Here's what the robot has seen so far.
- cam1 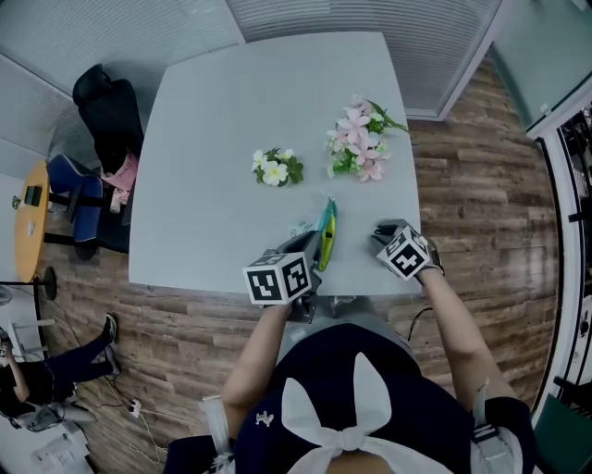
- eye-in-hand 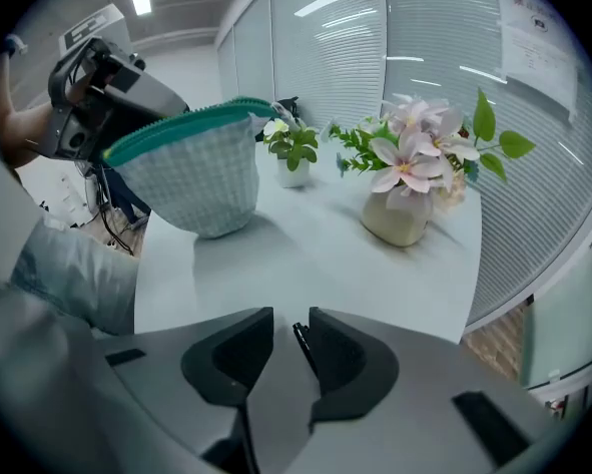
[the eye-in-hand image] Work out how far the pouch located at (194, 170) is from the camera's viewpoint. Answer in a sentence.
The pouch located at (194, 170) has a depth from the camera of 108 mm.
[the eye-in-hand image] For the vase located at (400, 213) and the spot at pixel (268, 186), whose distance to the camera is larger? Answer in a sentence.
Comparing the spot at pixel (268, 186) and the vase located at (400, 213), the more distant object is the spot at pixel (268, 186).
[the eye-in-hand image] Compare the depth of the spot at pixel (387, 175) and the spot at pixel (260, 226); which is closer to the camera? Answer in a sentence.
Depth-wise, of the spot at pixel (387, 175) and the spot at pixel (260, 226), the nearer is the spot at pixel (387, 175).
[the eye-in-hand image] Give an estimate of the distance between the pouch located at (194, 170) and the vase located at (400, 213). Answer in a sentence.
Measured in 3D, the distance from the pouch located at (194, 170) to the vase located at (400, 213) is 224 mm.
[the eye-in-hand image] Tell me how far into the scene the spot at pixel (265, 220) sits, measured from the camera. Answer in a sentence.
In camera coordinates, the spot at pixel (265, 220) has a depth of 242 mm.
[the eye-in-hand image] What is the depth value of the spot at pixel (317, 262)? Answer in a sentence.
The camera is separated from the spot at pixel (317, 262) by 183 mm.
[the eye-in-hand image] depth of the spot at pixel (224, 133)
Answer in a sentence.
In camera coordinates, the spot at pixel (224, 133) has a depth of 97 mm.
